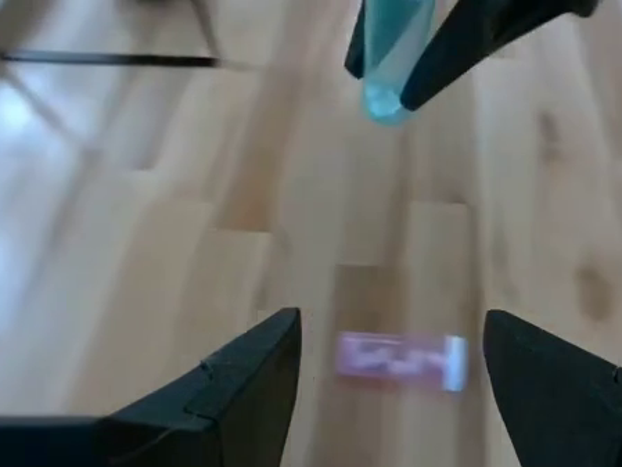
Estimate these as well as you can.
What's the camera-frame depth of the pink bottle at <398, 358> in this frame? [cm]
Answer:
Approx. 24.2 cm
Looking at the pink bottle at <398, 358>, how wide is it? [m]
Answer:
Approx. 0.026 m
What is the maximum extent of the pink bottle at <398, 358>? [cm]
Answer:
Approx. 7.0 cm
